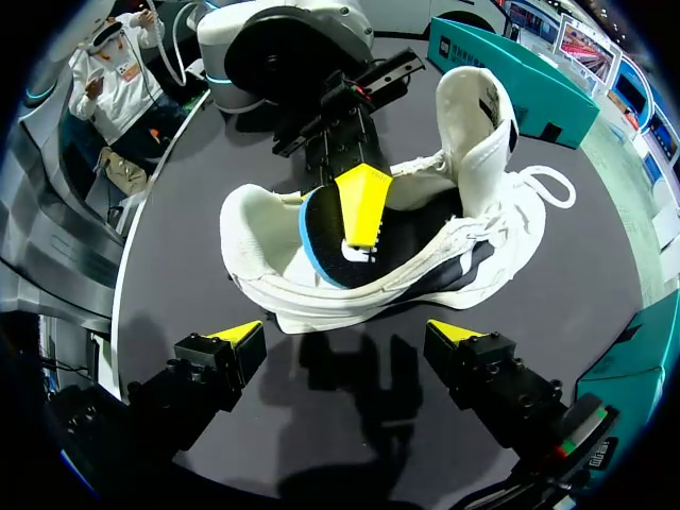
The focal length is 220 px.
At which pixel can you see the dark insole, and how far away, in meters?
(324, 250), 0.104 meters

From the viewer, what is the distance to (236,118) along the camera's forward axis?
1.131 ft

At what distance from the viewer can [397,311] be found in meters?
0.18

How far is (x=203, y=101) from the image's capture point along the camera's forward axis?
1.428 feet

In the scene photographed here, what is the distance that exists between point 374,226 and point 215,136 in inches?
14.98

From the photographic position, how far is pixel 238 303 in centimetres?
19.6

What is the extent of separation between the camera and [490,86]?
0.228 ft

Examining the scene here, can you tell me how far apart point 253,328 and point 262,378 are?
0.10m

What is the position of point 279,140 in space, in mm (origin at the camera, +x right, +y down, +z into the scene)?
(-53, -85, 165)

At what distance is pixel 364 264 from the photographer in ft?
0.38

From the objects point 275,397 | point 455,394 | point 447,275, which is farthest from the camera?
point 275,397

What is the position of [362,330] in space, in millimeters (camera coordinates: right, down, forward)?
(15, 72, 178)

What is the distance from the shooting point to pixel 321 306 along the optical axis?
111 mm

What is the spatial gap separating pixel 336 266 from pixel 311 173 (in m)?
0.06

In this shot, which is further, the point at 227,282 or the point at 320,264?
the point at 227,282

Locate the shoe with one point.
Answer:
(468, 171)

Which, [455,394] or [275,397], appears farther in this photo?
[275,397]

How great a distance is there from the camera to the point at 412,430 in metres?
0.14

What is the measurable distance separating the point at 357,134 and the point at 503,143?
0.07 metres
